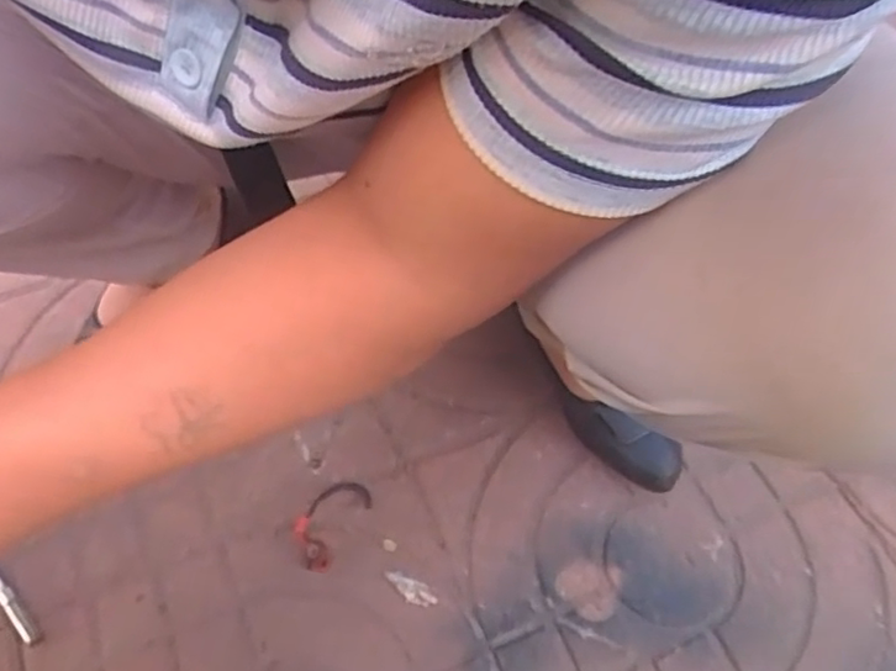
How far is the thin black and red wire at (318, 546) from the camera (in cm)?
55.3
